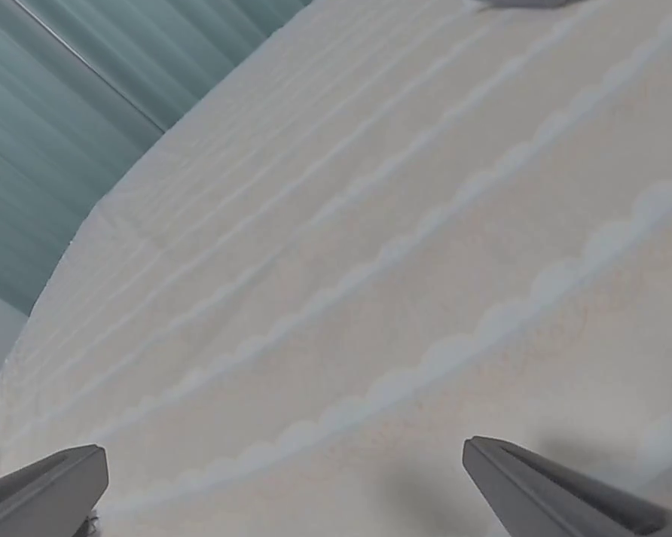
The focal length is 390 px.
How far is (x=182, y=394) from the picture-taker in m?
0.266

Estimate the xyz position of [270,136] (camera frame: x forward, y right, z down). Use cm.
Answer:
(47.6, -8.1, -16.7)

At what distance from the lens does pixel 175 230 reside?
1.594 feet

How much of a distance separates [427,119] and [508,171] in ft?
0.317

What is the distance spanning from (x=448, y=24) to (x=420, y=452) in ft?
1.274

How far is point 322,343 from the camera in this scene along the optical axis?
0.217 meters

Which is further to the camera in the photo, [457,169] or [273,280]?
[273,280]

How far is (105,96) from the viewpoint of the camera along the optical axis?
1376 mm

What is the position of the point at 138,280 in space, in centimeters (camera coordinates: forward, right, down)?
(46.1, -25.1, 1.7)

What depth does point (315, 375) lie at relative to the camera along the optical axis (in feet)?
0.676

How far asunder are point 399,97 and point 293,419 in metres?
0.273

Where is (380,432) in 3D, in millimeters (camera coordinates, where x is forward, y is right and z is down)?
(166, 21, 72)

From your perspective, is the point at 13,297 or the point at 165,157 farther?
the point at 13,297

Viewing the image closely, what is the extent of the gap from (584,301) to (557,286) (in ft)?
0.045

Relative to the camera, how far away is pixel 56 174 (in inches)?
60.56

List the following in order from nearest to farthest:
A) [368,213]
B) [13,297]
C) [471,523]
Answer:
1. [471,523]
2. [368,213]
3. [13,297]

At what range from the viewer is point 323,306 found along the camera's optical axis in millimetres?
233

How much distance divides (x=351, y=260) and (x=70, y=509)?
0.198m

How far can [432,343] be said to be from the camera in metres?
0.177

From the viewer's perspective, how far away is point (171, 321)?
1.112ft

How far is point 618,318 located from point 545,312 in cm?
2.9

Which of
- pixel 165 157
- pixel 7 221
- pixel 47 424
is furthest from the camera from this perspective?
pixel 7 221

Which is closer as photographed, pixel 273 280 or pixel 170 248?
pixel 273 280
